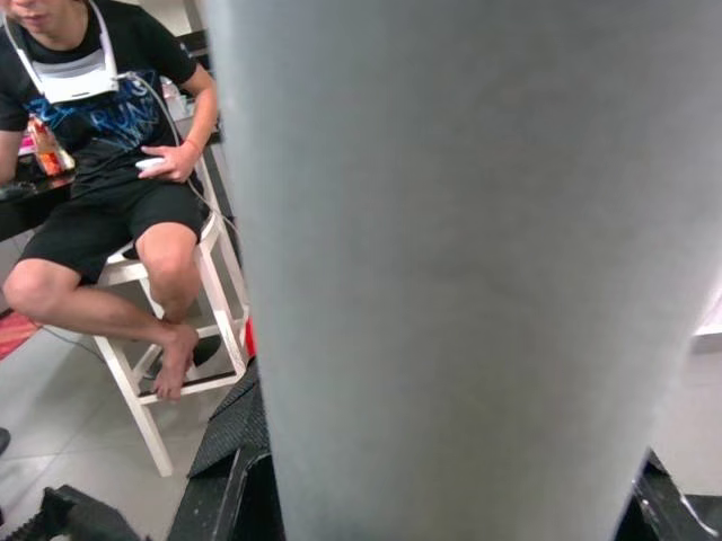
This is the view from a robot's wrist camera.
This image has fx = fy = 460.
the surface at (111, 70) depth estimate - 105.1 cm
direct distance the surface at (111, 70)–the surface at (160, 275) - 49.7 cm
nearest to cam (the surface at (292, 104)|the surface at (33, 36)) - the surface at (292, 104)
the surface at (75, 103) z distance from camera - 106.7 cm
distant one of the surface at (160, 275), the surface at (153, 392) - the surface at (153, 392)
